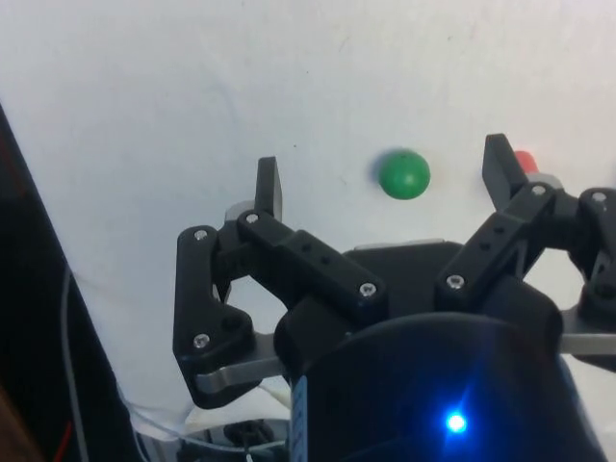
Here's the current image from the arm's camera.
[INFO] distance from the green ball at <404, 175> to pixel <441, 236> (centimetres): 11
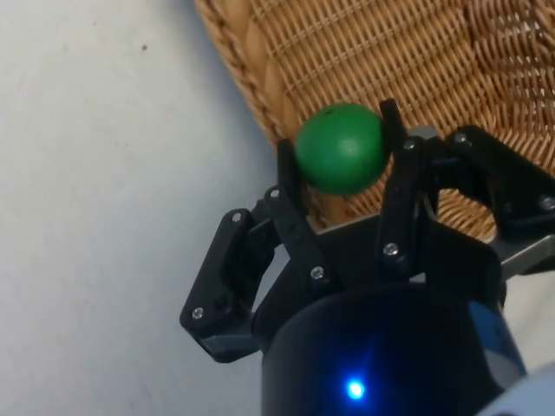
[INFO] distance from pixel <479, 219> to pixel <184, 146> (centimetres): 21
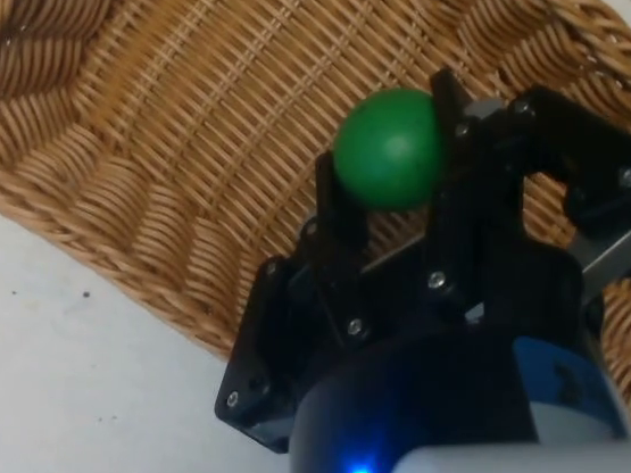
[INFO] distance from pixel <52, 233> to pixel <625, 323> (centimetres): 24
